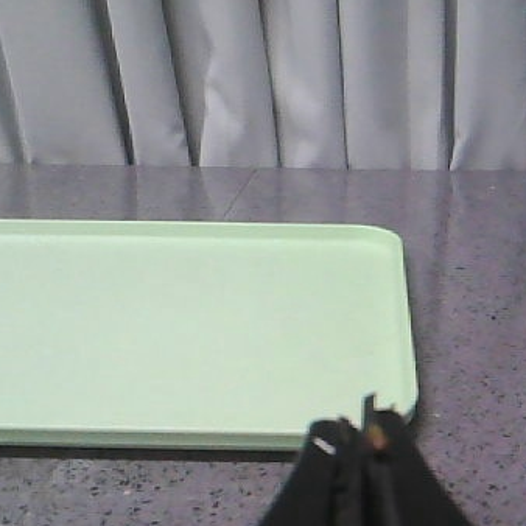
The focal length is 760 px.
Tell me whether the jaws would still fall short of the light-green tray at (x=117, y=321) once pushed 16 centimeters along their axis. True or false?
true
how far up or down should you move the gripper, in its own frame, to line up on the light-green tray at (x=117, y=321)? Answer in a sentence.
Go 9.9 centimeters down.
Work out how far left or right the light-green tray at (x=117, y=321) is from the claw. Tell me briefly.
12.5 centimeters left, more or less.
